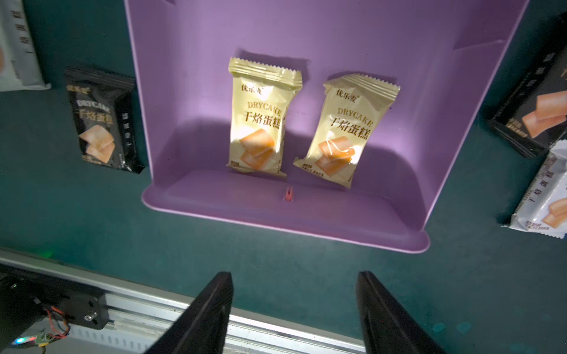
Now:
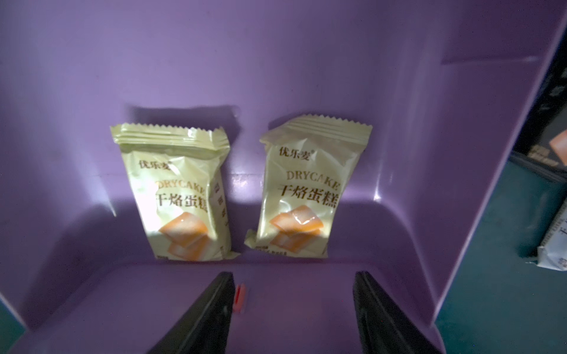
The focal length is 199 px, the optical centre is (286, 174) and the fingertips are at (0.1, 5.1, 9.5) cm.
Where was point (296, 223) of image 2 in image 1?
[336, 150]
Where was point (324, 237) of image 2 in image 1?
[353, 164]
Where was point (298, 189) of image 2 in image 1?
[343, 123]
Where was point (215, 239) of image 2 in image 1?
[277, 152]
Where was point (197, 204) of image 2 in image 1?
[271, 123]
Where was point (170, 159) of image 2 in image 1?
[263, 86]
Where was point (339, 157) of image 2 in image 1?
[375, 104]
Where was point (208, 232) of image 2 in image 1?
[274, 145]
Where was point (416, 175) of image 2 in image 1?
[424, 132]
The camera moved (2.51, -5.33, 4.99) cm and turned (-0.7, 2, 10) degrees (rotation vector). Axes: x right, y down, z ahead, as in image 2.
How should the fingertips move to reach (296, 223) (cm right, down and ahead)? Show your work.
In image 1: (336, 150)
Lens distortion: small
Corrected for the turn = (336, 150) rotated by (0.7, -2, -10) degrees = (324, 140)
Parallax in y = 140 − 223 = -83 px
Pixels from centre = 140 − 174 = -34 px
Depth = (focal length × move down − pixels from centre × move ahead) ÷ parallax = (199 × (-5.33) − (-34) × 4.99) ÷ (-83) = (-1060.67 − (-169.66)) ÷ (-83) = -891.01 ÷ (-83) = 10.7 cm
Right of the camera = (x − centre x) × depth ÷ focal length = (296 − 286) × 10.7 ÷ 199 = 0.5 cm
Down from the camera = (y − centre y) × depth ÷ focal length = (223 − 174) × 10.7 ÷ 199 = 2.6 cm
From the fingertips = (right, down, depth) − fingertips = (0.5, 2.6, 10.7) − (0.1, 5.1, 9.5) = (0.4, -2.5, 1.2) cm
Between the fingers? no
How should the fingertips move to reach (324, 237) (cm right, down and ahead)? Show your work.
In image 1: (353, 164)
Lens distortion: small
Corrected for the turn = (353, 164) rotated by (0.7, -2, -10) degrees = (343, 151)
Parallax in y = 151 − 237 = -86 px
Pixels from centre = 151 − 174 = -23 px
Depth = (focal length × move down − pixels from centre × move ahead) ÷ parallax = (199 × (-5.33) − (-23) × 4.99) ÷ (-86) = (-1060.67 − (-114.77)) ÷ (-86) = -945.9 ÷ (-86) = 11.0 cm
Right of the camera ≈ 2.1 cm
Down from the camera ≈ 3.2 cm
From the fingertips = (right, down, depth) − fingertips = (2.1, 3.2, 11.0) − (0.1, 5.1, 9.5) = (2.0, -1.9, 1.5) cm
Between the fingers? no
